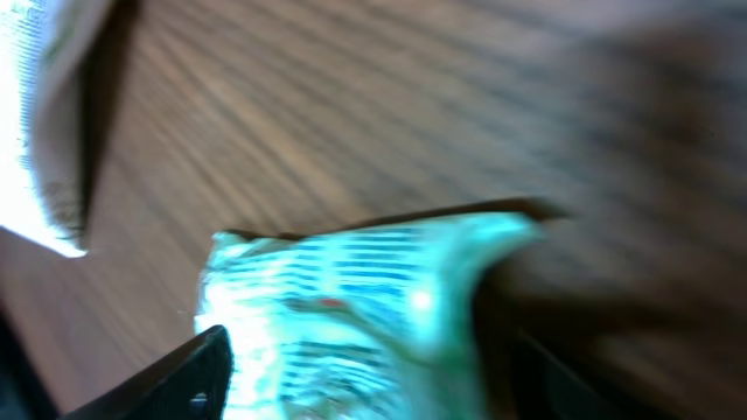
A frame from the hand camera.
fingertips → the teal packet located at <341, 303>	0.014m
